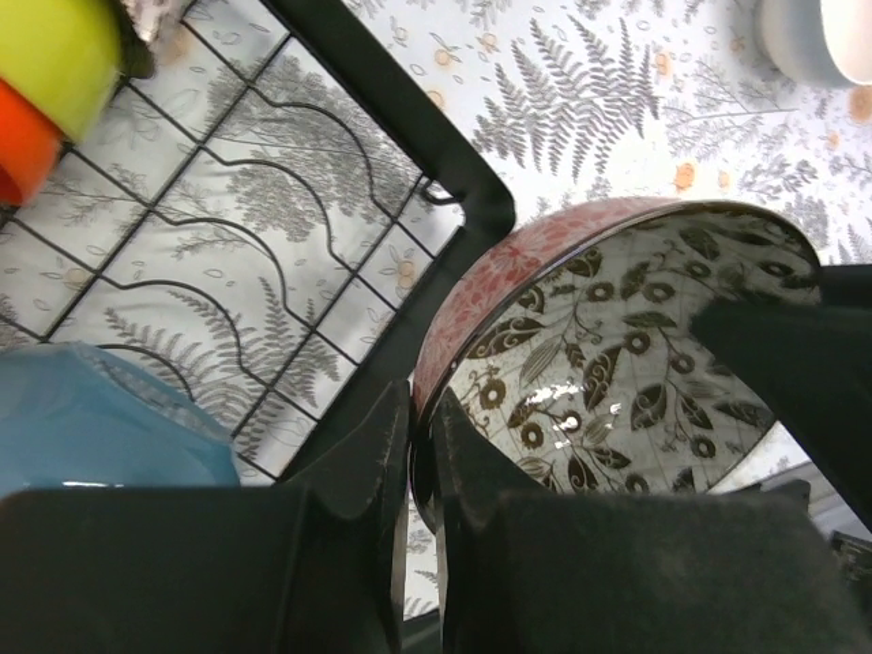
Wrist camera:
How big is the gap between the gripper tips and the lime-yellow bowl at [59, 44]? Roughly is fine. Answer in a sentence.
Measured from the fingertips, the lime-yellow bowl at [59, 44] is 6 inches away.
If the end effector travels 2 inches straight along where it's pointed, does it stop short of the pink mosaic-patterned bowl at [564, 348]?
No
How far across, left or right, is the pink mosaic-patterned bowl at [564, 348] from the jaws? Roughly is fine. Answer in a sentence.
Centering the tool tip on the pink mosaic-patterned bowl at [564, 348] calls for a sideways translation of 2 inches to the right.
